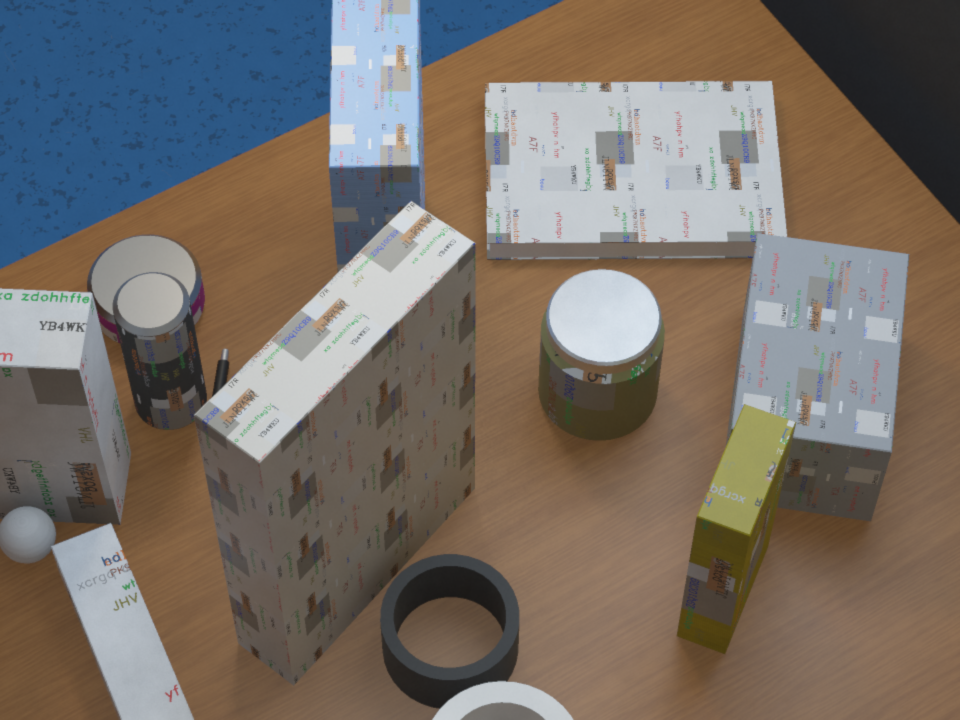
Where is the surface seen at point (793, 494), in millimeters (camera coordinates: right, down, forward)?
(221, 95, 1666)

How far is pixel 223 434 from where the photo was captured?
136.1cm

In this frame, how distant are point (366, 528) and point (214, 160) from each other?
4.931 ft

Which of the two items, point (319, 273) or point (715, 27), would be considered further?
point (715, 27)

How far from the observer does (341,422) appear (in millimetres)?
1418

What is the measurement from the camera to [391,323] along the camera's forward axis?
1.402 metres

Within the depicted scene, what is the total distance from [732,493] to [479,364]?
31.3 cm

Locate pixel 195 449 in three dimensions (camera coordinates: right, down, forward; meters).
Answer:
(-0.206, 0.065, 1.710)

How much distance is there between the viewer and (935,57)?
6.016ft

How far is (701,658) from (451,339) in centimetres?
30.7

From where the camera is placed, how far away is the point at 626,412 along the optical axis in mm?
1682

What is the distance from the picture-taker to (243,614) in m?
1.572

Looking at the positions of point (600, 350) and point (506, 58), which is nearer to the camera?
point (600, 350)

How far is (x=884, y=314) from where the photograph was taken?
1655mm

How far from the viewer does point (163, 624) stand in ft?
5.365

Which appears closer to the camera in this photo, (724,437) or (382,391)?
(382,391)

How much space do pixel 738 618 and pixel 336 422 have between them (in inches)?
14.53
